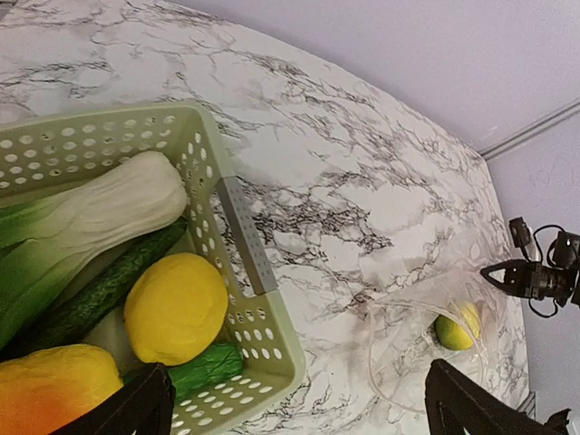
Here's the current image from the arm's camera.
If a vertical line through the gripper splits the frame and I delete the piece holding the yellow lemon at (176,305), is it the right or left piece that gets deleted?
A: left
B: right
Answer:
A
Which side of the image has the pale green basket at (51,153) in it, right or left?
A: left
B: right
Answer:
A
If you guide a person sharing the camera's view toward the yellow lemon by clock directions, with 12 straight ahead, is it closer to 3 o'clock or 9 o'clock?
A: 9 o'clock
B: 3 o'clock
Answer:
A
